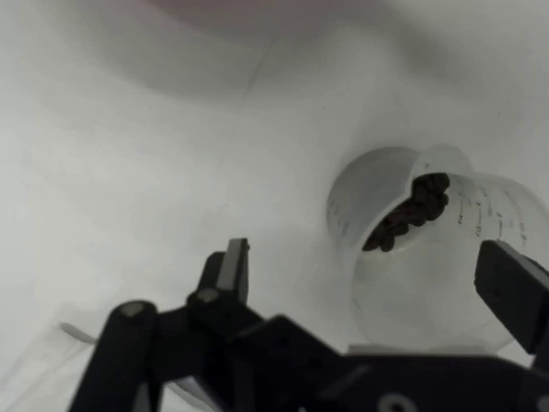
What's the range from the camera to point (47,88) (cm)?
21.1
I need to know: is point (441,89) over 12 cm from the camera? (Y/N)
Y
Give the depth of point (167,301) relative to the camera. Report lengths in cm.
25.6
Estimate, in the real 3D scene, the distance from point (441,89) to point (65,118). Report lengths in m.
0.195
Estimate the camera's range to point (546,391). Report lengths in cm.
7.4
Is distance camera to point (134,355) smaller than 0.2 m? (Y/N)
Y
